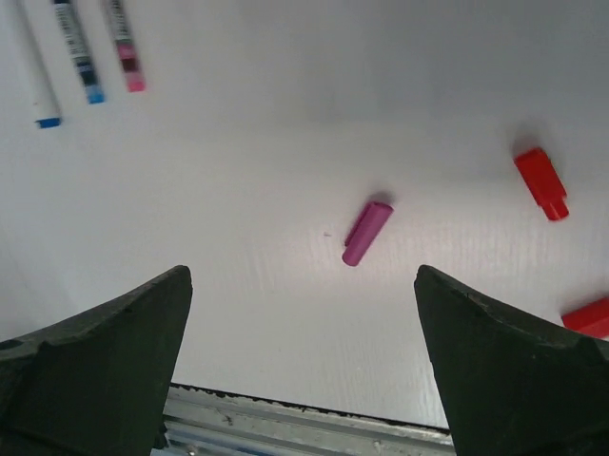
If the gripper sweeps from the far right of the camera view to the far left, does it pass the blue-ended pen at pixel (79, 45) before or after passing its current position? after
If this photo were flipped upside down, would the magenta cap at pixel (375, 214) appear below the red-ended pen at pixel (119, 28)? no
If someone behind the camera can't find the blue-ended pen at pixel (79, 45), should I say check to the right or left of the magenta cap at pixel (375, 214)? left
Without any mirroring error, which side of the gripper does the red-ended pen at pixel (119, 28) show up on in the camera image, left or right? left
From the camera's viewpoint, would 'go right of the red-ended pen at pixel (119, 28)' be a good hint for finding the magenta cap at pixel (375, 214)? yes
